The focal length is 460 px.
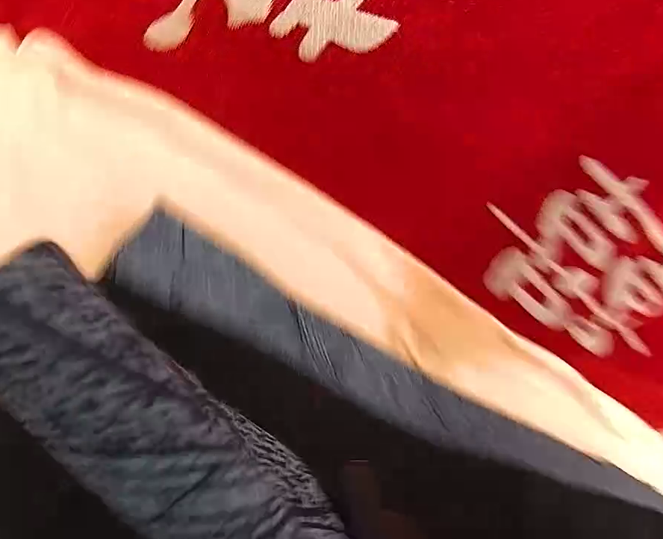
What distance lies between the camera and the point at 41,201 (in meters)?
0.206

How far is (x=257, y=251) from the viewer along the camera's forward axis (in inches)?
10.08

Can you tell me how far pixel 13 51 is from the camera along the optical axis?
242mm

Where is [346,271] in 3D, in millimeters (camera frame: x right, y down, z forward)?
(9, 1, 281)

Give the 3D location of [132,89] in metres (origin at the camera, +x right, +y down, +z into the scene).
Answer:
(-0.127, -0.125, 0.272)

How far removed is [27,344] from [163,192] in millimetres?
202

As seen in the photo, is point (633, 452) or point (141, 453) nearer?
point (141, 453)

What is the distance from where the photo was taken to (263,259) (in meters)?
0.255

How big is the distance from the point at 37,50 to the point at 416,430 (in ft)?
1.151

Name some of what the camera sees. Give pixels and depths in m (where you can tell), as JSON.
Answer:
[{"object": "pants", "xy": [434, 437], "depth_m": 0.244}, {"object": "grey band", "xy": [166, 437]}]

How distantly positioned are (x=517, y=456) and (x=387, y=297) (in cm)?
13.4

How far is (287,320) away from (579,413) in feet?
0.813

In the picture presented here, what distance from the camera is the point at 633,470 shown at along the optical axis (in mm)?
319

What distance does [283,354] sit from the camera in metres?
0.229

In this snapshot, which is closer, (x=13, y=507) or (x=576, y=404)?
(x=13, y=507)

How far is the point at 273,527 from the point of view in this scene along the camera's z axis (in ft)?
0.221

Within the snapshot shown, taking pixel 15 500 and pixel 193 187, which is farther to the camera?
pixel 193 187

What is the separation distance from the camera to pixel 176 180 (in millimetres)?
254
